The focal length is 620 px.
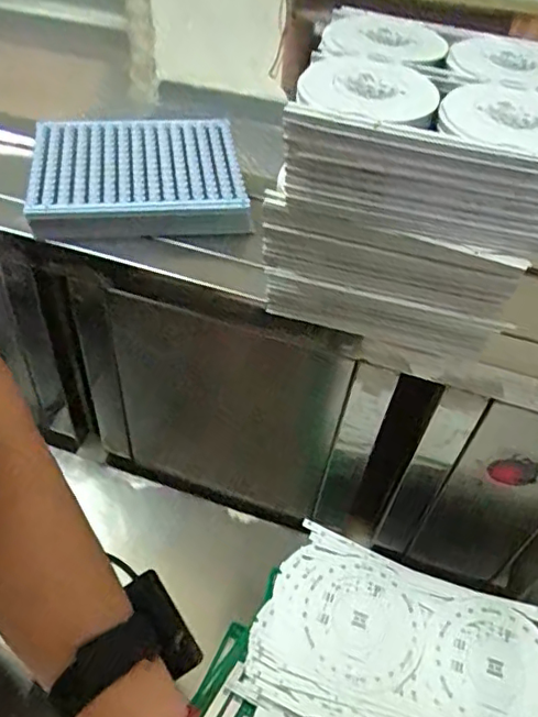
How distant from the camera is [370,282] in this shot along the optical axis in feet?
1.112

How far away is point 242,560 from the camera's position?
60.7 cm

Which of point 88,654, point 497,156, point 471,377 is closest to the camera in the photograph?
point 497,156

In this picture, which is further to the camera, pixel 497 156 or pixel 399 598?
pixel 399 598

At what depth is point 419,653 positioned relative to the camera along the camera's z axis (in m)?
0.449

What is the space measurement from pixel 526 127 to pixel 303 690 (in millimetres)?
374

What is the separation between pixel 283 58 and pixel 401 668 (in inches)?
83.59

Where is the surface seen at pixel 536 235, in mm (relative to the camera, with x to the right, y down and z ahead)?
(126, -58, 293)

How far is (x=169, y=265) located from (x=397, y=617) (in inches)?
12.18

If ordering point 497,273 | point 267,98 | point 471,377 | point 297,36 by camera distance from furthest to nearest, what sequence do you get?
point 267,98 > point 297,36 > point 471,377 > point 497,273

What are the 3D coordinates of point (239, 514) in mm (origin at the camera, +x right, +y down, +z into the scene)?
(-30, 154, 610)

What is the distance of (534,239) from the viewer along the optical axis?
11.59 inches

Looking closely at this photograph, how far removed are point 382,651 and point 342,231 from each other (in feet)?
1.009

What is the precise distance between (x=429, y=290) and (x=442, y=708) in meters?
0.294

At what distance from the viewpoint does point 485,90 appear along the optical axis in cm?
31.4

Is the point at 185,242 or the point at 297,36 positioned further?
the point at 297,36

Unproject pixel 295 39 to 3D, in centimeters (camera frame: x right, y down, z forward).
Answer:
(8.6, -104.5, 202.2)

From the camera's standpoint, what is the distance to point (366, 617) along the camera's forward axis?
0.461m

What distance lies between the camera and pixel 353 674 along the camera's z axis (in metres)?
0.432

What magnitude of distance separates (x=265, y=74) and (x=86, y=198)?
6.952ft

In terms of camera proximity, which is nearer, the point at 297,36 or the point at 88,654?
the point at 88,654

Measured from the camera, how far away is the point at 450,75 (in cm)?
32.0

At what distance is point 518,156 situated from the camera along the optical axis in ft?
0.878
